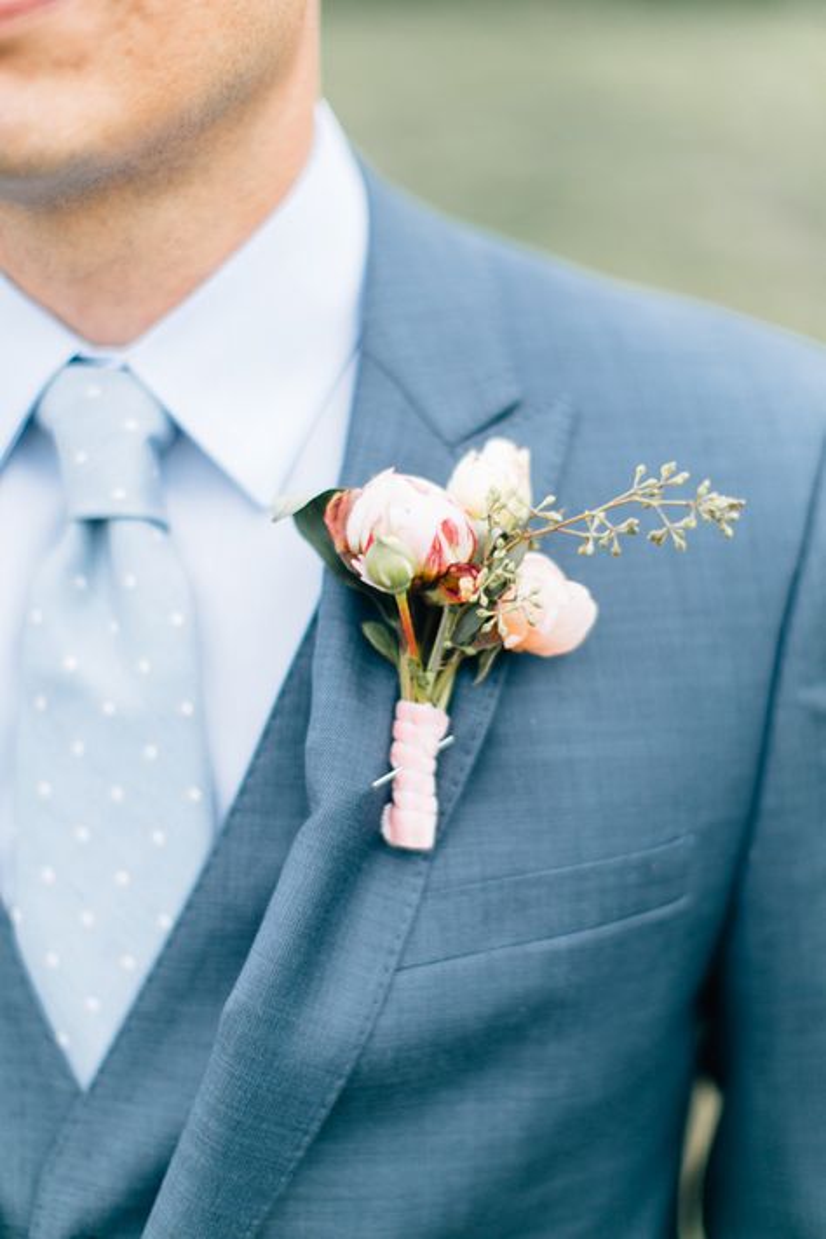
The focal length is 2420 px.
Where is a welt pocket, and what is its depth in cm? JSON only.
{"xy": [548, 901], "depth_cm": 80.2}
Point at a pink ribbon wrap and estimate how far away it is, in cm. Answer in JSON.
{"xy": [413, 776], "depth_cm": 78.0}
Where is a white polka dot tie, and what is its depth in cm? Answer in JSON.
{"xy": [107, 722], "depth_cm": 79.6}
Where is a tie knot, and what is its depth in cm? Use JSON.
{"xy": [107, 441], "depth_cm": 80.8}
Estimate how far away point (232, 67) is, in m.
0.788
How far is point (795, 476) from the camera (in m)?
0.843
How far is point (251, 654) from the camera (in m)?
0.817
